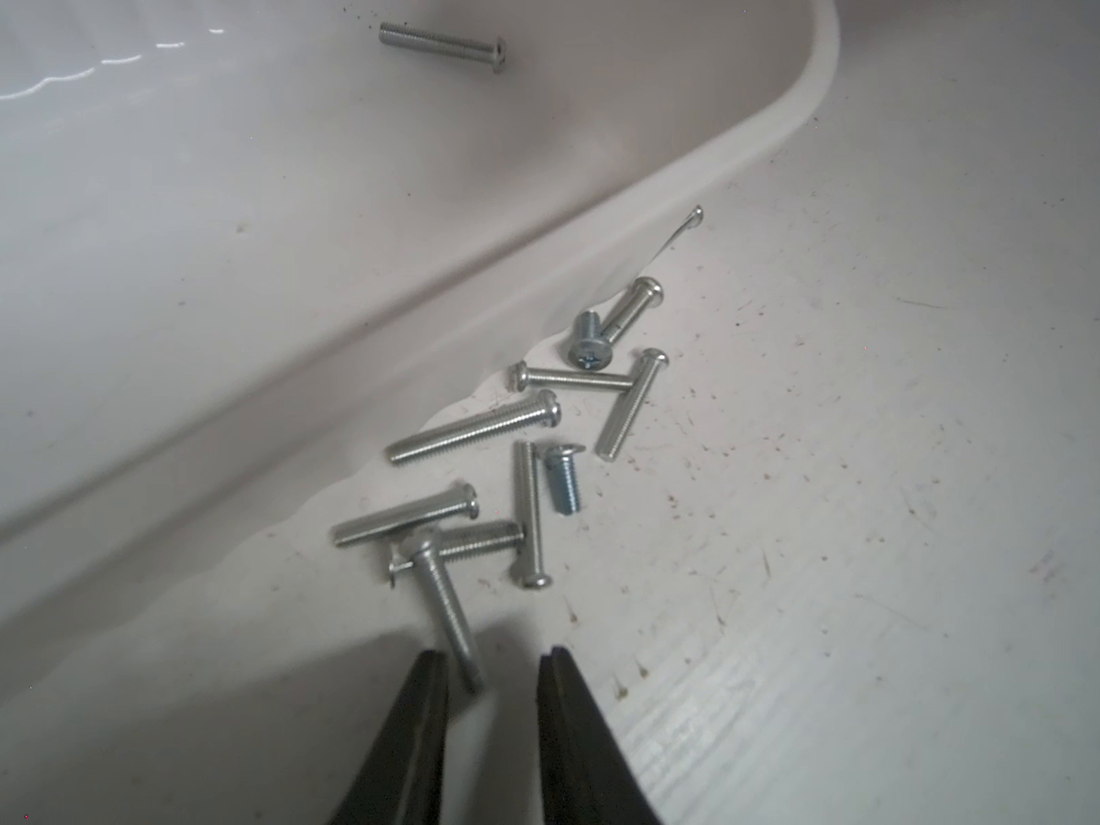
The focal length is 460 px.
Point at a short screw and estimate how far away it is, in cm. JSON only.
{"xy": [561, 468], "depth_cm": 11.5}
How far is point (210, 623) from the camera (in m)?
0.097
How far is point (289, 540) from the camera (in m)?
0.104
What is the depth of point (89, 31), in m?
0.140
